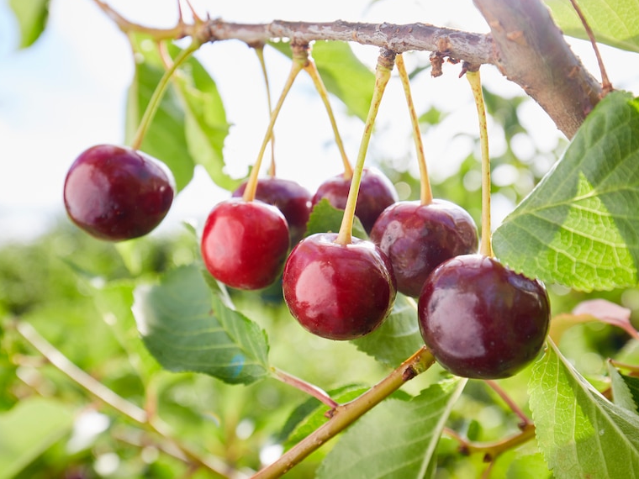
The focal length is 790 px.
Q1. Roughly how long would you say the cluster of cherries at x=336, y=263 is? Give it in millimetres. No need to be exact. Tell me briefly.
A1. Looks like 94 mm.

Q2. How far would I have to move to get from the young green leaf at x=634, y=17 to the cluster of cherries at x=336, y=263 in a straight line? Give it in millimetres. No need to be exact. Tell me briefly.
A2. roughly 79 mm

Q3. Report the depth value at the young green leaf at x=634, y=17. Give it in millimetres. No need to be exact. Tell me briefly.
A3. About 157 mm.

